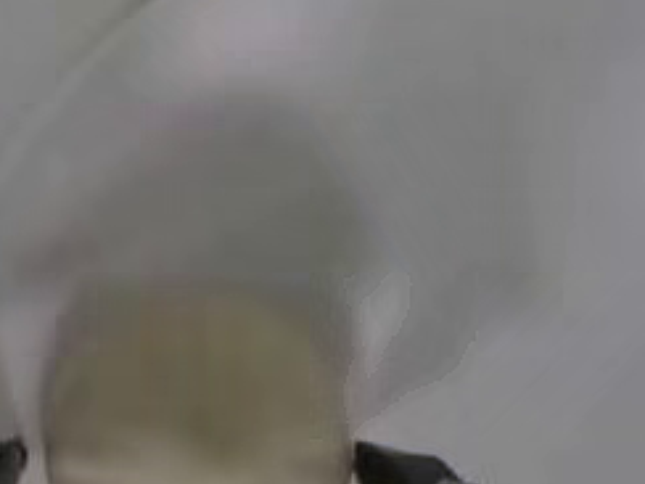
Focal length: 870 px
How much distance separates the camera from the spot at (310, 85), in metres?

approx. 0.242 metres

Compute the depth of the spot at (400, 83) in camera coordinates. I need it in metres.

approx. 0.249 metres

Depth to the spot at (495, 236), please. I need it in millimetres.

approx. 261 millimetres

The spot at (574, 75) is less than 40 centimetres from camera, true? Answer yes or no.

yes

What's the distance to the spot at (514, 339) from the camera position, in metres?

approx. 0.264 metres

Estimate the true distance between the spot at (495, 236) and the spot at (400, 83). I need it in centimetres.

approx. 5.2 centimetres

